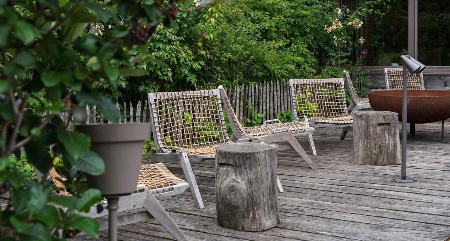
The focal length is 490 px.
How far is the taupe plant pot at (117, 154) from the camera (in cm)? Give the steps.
Edge pixels: (75, 127), (150, 127)
Actual size ~ 23.9 cm
Apparent size = 150 - 75 = 75 px
Distance = focal length * actual size / apparent size = 490 * 23.9 / 75 = 156.1 cm
